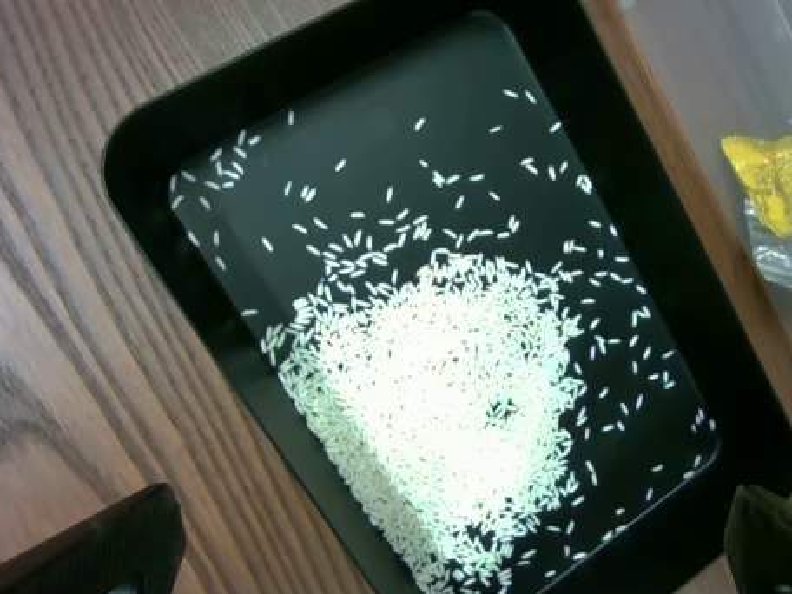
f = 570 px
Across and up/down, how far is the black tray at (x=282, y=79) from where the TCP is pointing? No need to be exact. 3 inches left, 2 inches up
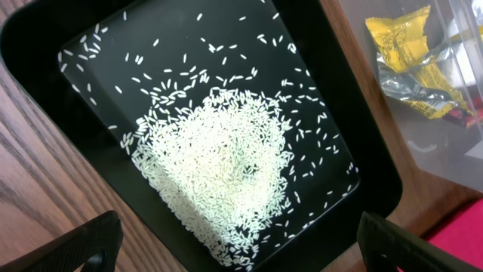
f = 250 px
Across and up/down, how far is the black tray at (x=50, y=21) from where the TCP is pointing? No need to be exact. 5 inches left, 3 inches up
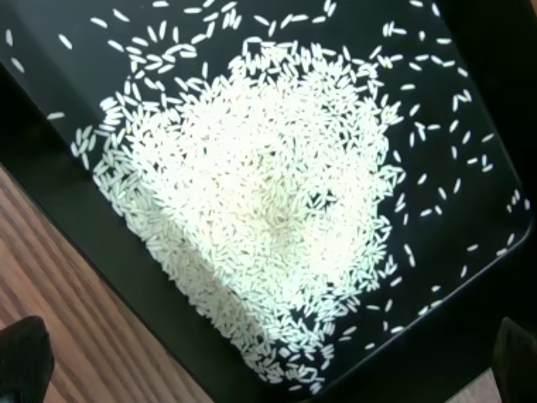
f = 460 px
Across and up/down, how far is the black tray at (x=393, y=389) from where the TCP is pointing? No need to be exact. 2 inches right, 5 inches down
